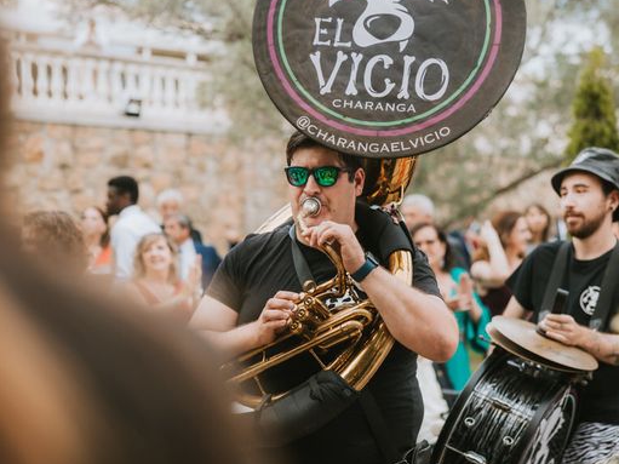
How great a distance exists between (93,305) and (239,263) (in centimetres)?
201

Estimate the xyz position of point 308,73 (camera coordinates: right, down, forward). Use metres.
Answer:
(0.00, -0.46, 2.72)

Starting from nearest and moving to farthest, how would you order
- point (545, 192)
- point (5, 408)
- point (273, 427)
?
point (5, 408) < point (273, 427) < point (545, 192)

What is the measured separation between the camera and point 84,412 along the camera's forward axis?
2.73 ft

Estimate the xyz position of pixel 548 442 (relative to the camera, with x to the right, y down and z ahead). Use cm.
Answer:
(99, 87, 378)

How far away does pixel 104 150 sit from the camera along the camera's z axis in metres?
13.9

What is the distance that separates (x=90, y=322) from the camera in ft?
2.88

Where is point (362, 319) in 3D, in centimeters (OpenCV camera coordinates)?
(15, 25, 265)

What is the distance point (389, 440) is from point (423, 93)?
39.9 inches

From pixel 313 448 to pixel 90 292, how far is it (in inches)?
73.5

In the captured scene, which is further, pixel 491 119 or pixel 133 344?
pixel 491 119

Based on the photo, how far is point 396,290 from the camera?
2.58 m

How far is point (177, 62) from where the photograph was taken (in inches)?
562

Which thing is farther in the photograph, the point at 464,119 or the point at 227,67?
the point at 227,67

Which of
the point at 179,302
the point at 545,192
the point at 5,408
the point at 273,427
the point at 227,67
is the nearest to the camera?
the point at 5,408

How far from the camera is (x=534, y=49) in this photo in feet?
43.0

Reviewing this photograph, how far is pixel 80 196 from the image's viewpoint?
44.9ft

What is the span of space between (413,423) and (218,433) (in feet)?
6.30

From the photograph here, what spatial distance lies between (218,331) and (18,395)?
202 cm

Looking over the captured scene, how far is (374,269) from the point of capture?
2589 mm

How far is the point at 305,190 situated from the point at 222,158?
39.8 feet

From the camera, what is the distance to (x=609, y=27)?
13.7 m

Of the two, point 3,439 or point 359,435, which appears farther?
point 359,435
